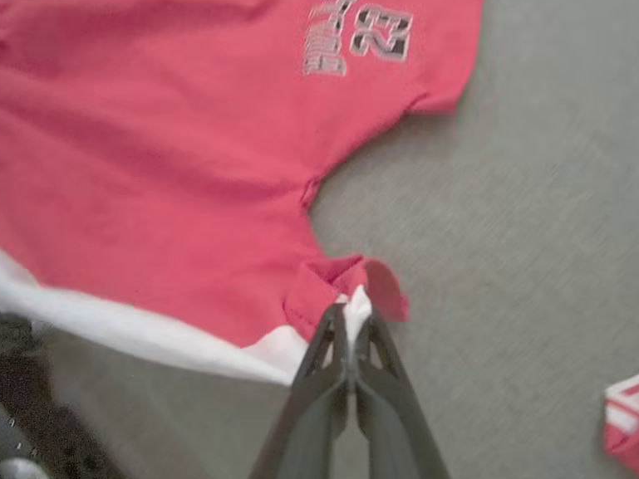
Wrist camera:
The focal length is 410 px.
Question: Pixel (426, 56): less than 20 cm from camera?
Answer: no

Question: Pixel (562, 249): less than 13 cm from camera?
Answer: no

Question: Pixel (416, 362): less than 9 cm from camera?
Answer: no

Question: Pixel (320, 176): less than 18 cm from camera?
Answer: no

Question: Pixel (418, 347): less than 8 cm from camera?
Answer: no

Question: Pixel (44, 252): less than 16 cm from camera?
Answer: no

